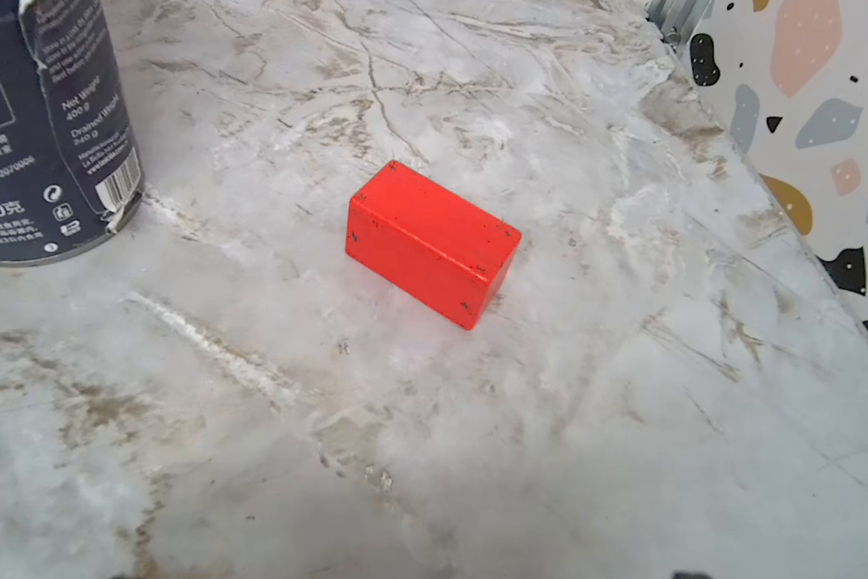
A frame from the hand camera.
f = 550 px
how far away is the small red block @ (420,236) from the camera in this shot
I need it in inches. 7.5
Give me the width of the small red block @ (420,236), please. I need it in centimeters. 3.8
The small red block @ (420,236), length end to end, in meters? 0.060
